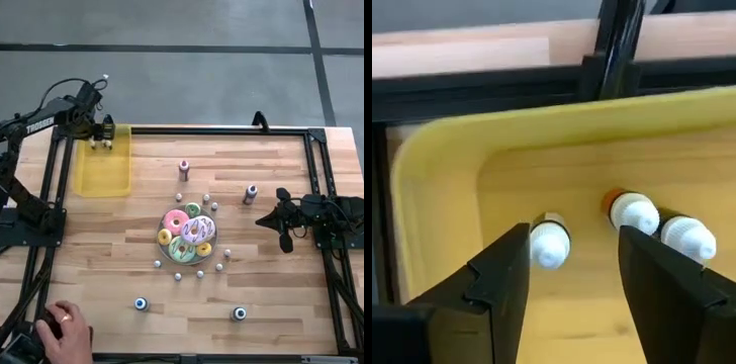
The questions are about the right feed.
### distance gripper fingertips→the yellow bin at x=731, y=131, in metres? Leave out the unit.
0.107

